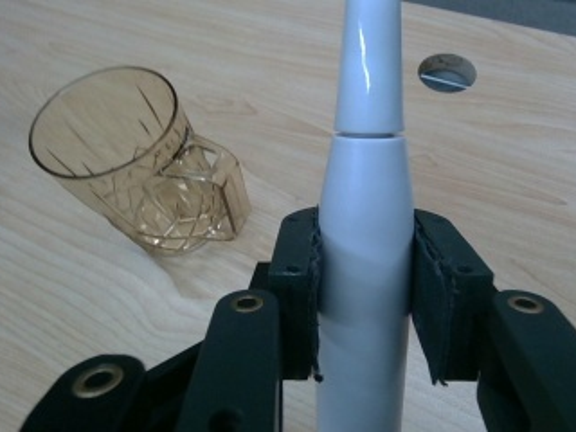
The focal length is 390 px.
Q: Pick the nearer of the mug and the toothbrush.
1: the toothbrush
2: the mug
A: 1
Q: I'm wondering whether the mug is less wide than 10 cm.
1: No
2: Yes
A: 2
